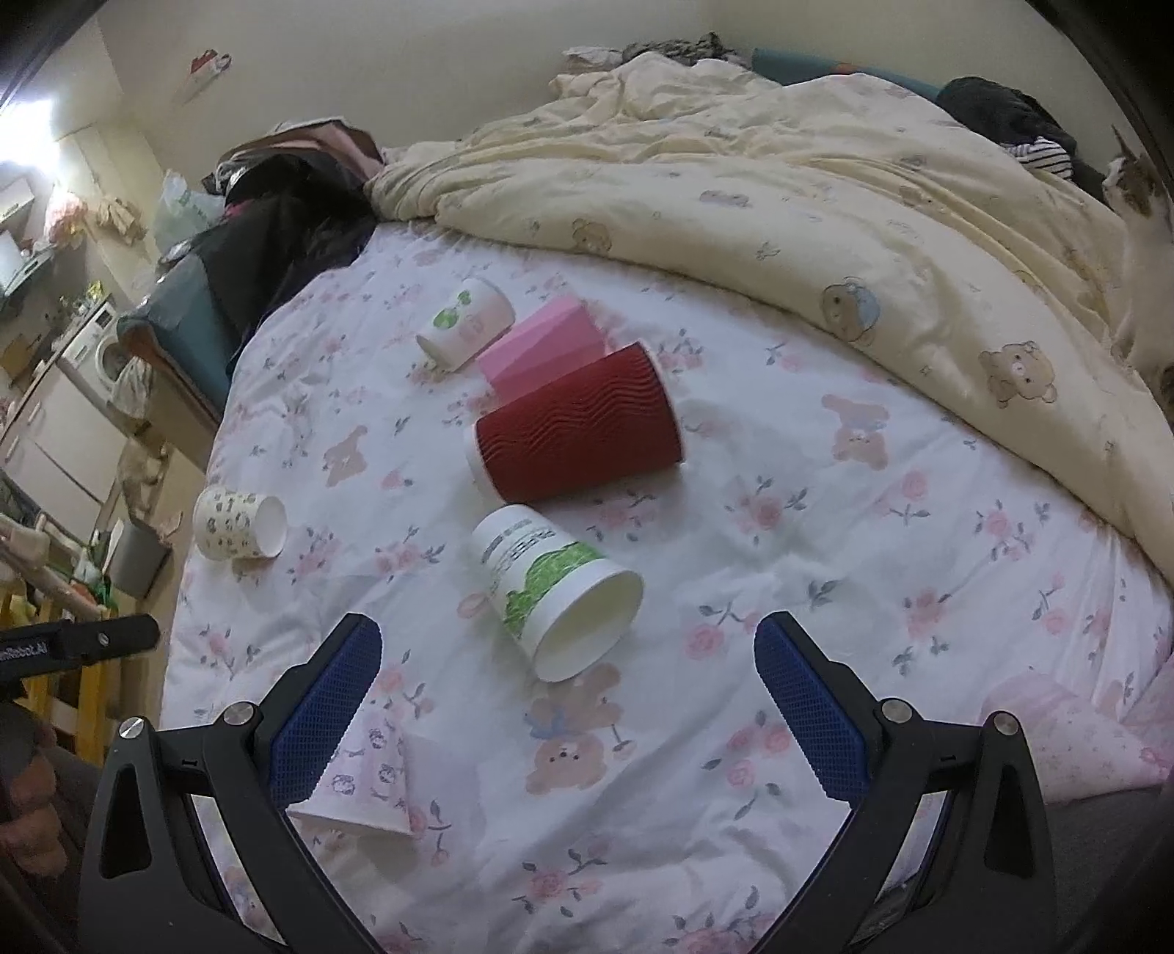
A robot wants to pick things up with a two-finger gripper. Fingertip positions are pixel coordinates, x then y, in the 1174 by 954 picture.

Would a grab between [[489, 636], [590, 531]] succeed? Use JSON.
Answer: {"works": true}

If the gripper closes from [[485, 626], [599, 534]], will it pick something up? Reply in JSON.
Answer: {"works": true}

